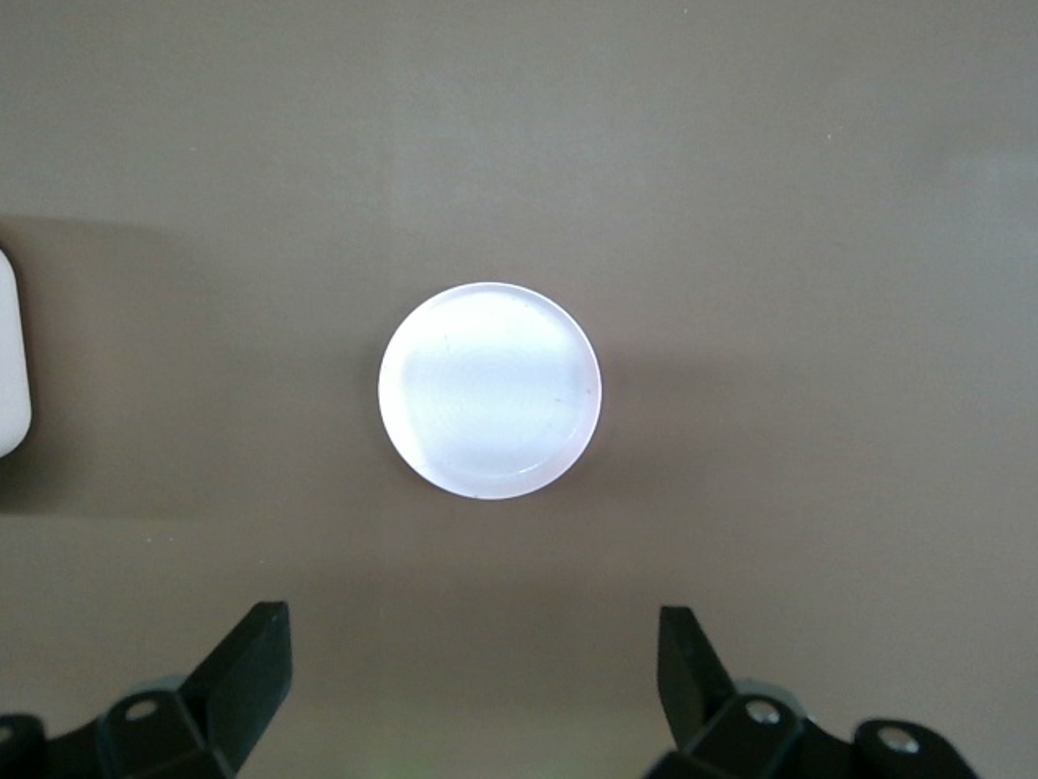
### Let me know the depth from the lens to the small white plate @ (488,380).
About 21.2 inches from the camera.

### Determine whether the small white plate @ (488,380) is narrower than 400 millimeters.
Yes.

